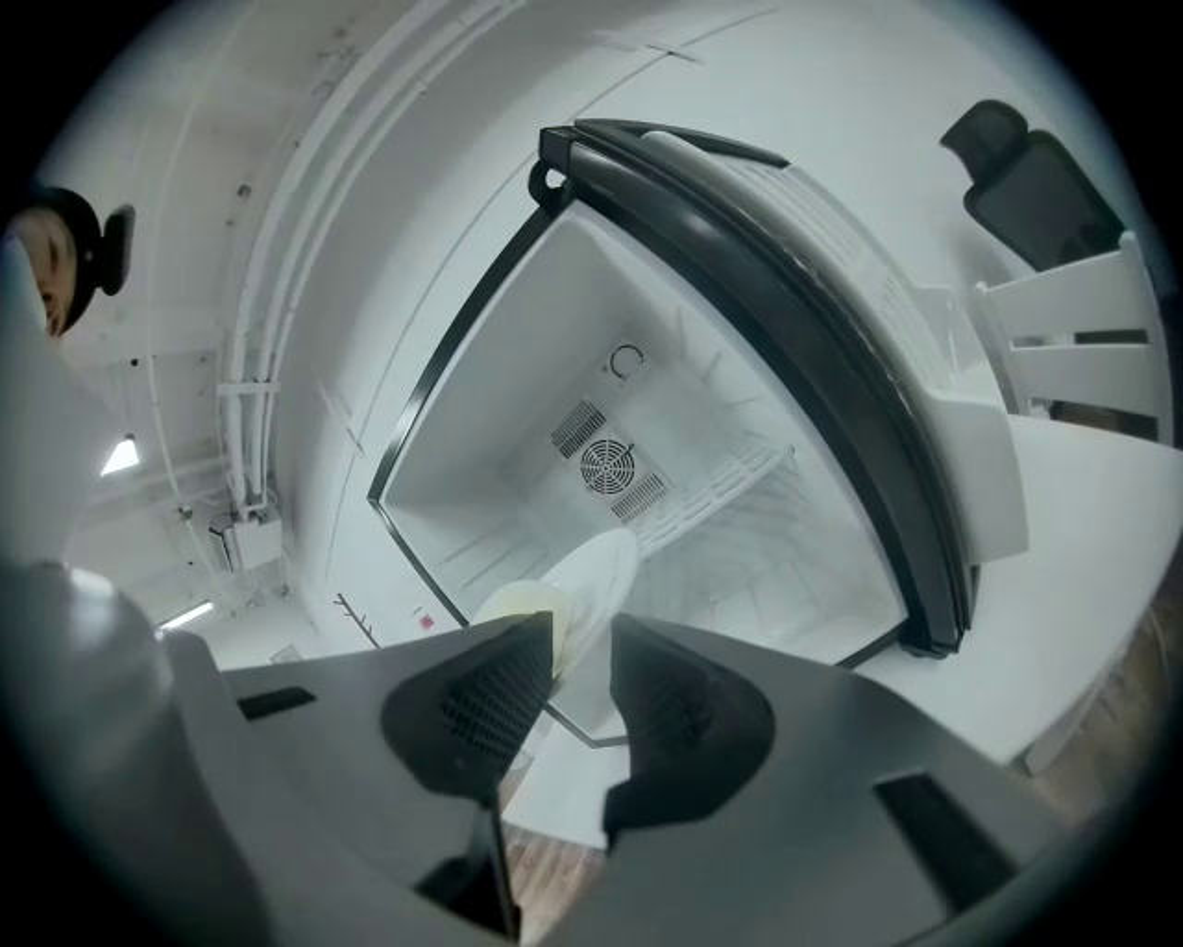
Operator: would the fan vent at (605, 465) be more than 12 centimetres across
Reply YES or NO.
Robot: NO
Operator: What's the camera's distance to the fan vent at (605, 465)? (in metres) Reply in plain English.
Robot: The fan vent at (605, 465) appears at a camera distance of 0.398 metres.
